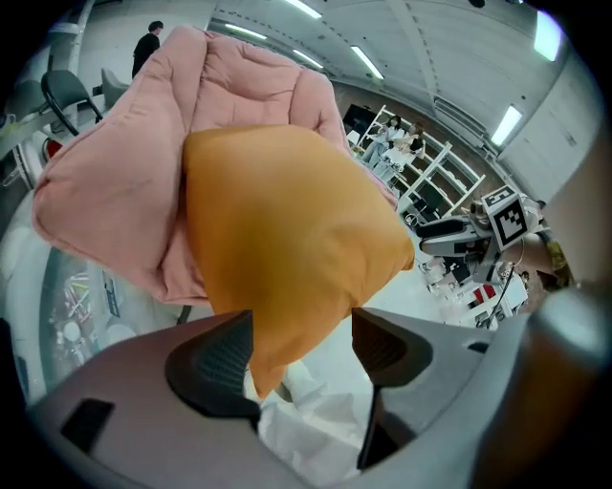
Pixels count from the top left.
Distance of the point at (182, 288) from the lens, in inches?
6.3 inches
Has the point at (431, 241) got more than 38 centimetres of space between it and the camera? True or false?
false
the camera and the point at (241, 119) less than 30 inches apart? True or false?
true
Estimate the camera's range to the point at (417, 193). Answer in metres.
2.847 metres
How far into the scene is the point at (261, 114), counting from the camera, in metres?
0.403 metres
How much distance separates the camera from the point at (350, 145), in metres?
2.143 metres
